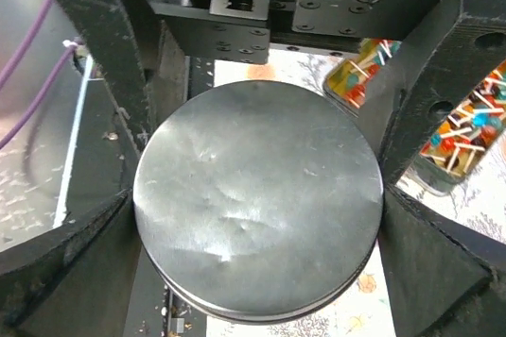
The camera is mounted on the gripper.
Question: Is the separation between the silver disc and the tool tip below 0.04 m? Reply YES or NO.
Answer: YES

